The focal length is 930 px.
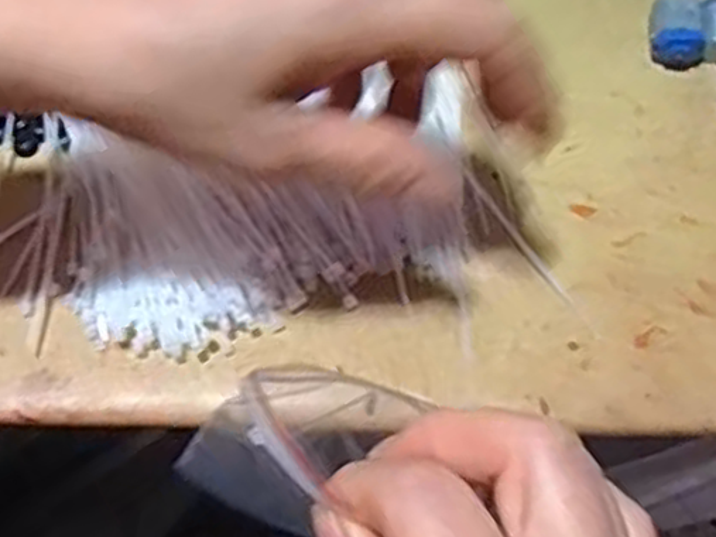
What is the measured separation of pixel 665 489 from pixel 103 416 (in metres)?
0.755

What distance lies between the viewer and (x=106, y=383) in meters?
0.329

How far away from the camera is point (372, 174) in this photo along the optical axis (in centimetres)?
26.1

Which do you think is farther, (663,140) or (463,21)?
(663,140)

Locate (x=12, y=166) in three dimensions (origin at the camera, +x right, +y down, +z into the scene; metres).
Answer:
(-0.139, -0.041, 0.360)

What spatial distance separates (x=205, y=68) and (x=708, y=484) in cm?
78.2

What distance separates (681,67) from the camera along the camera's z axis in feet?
1.286

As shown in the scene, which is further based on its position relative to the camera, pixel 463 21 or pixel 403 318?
pixel 403 318

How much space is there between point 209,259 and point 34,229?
7.1cm

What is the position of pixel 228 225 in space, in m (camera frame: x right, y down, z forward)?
(-0.048, -0.016, 0.340)

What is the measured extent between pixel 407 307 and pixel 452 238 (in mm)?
32

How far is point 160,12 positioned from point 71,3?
2.3 cm

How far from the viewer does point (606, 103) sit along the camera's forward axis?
1.258 ft

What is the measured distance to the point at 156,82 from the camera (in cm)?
23.2

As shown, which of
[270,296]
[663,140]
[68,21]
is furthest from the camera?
[663,140]

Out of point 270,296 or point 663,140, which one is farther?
point 663,140

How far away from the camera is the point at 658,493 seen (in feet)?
3.205

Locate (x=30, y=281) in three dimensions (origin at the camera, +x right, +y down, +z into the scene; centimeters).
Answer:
(-12.2, 0.5, 33.8)

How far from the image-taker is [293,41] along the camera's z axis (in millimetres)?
234

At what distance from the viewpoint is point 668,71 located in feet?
1.291

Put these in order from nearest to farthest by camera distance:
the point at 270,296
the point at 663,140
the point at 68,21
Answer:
the point at 68,21
the point at 270,296
the point at 663,140

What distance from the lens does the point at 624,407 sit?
0.335 m
